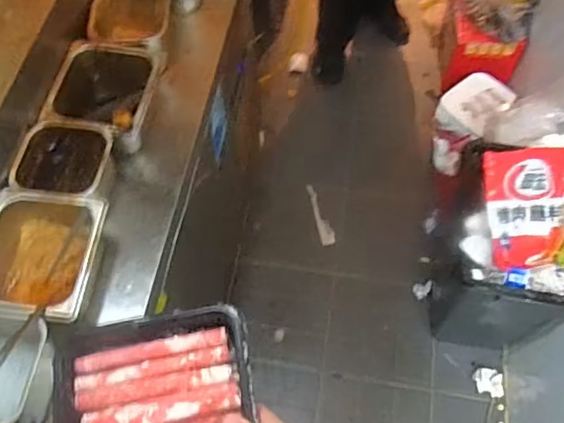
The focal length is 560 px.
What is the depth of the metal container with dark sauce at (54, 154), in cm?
85.3
